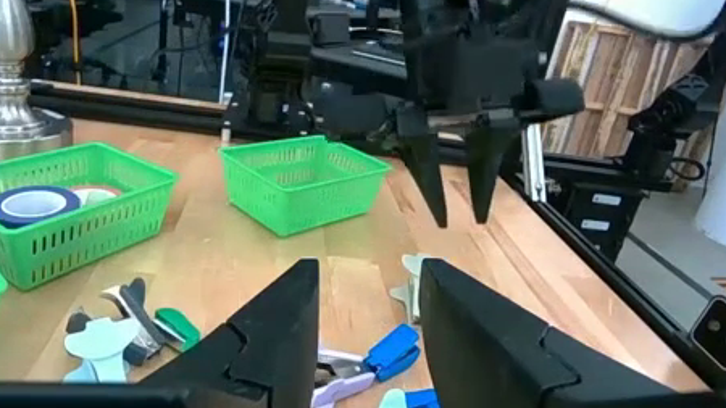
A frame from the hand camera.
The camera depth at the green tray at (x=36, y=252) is thirty-seven centimetres.
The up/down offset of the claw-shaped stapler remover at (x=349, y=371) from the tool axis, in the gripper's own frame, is seventeen centimetres down.
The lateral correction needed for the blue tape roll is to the left.
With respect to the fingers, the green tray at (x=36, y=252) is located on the left.
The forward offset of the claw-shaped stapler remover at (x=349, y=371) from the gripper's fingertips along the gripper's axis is seventeen centimetres.
